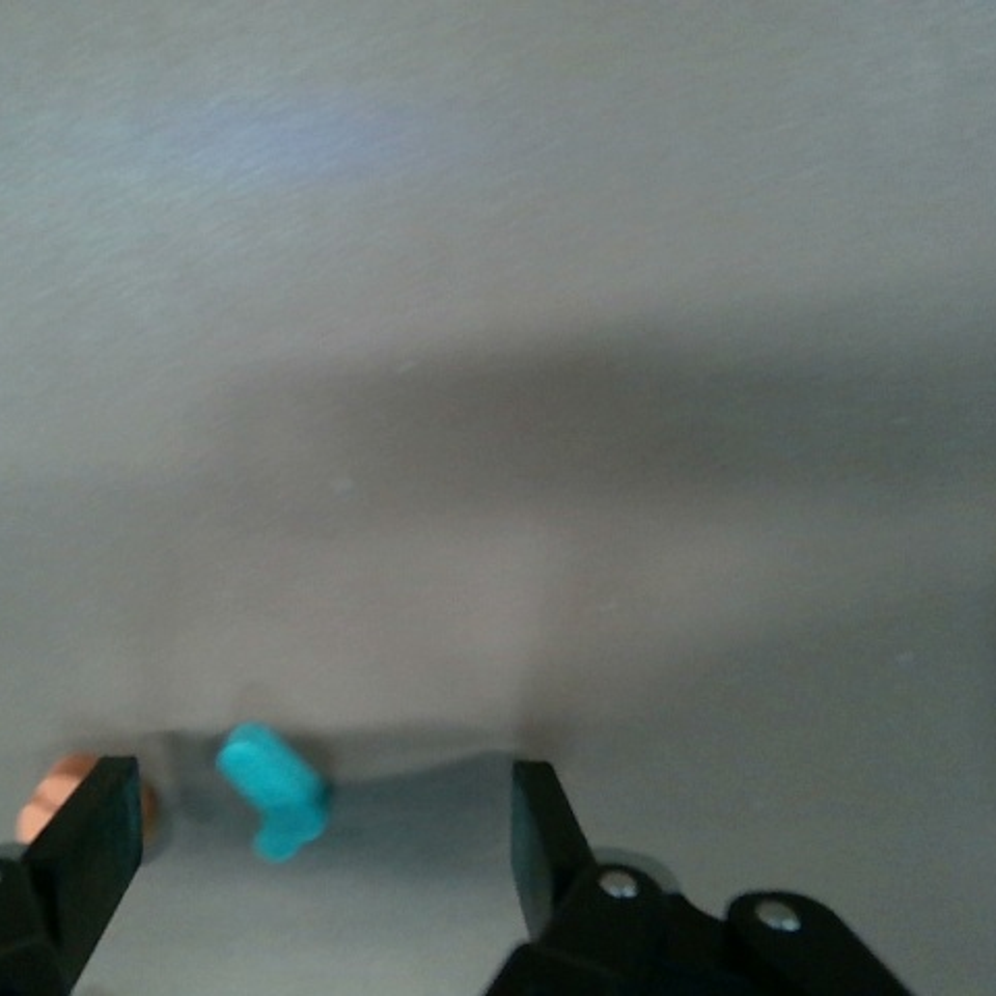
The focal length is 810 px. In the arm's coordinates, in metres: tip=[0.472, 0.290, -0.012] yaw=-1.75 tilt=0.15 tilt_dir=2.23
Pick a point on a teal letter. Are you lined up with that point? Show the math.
Teal letter: at (274, 791)
Spot straight below the gripper: (331, 793)
Error right in the picture ≈ -0.008 m
Error up in the picture ≈ 0.008 m
Picture right, in the arm's axes = (cos(yaw), sin(yaw)) = (cos(-1.75), sin(-1.75)) = (-0.178, -0.984)
Picture up, in the arm's axes = (-sin(yaw), cos(yaw)) = (0.984, -0.178)
Move = error right × picture right + error up × picture up = -0.008 × (-0.178, -0.984) + 0.008 × (0.984, -0.178) = (0.009, 0.006) m
New position = tip + move = (0.472, 0.290) + (0.009, 0.006) = (0.481, 0.296) m
Length of the move = √(0.009² + 0.006²) = 0.011 m
Lined up (within 0.02 m)? 0.011 < 0.02, so yes
